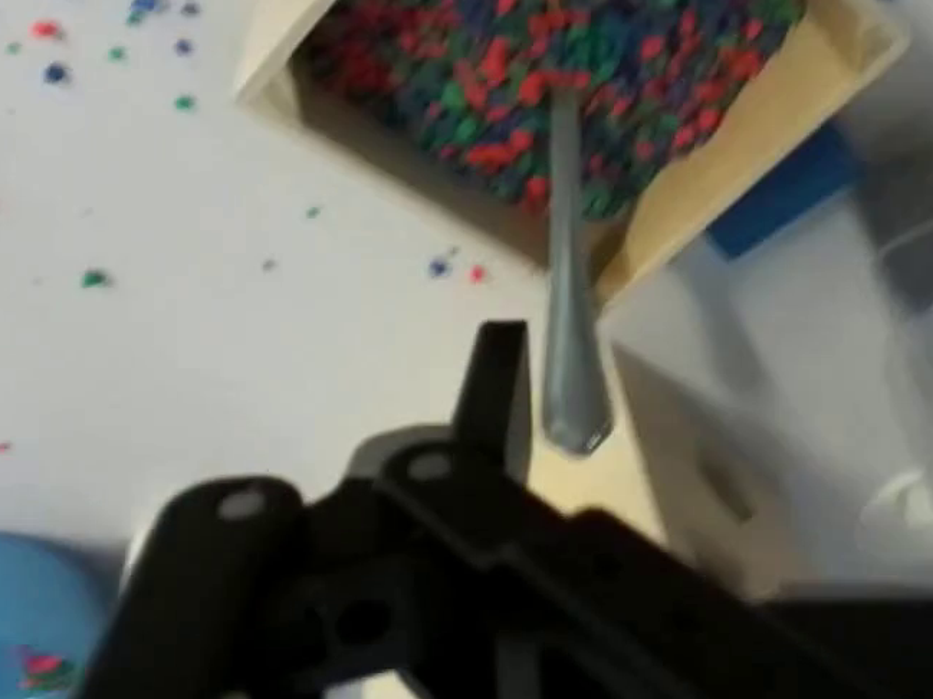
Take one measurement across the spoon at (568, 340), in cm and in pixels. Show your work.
True size ≈ 9.8 cm
Edges: (549, 151), (581, 457)
Size in pixels = sqrt((581 - 549)^2 + (457 - 151)^2) = 308 px
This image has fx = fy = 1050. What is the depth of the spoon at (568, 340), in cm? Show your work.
Depth = focal length * true size / size in pixels = 1050 * 9.8 / 308 = 33.4 cm
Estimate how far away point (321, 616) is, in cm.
11.1
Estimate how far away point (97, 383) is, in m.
0.393
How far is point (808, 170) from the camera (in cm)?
36.2
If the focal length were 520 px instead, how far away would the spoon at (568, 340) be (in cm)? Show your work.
Depth = focal length * true size / size in pixels = 520 * 9.8 / 308 = 16.5 cm
